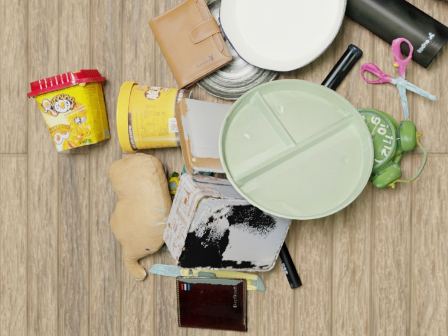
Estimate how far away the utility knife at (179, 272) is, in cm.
96.7
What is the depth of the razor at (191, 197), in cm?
96.2
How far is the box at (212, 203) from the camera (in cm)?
86.3
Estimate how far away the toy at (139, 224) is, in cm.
95.0
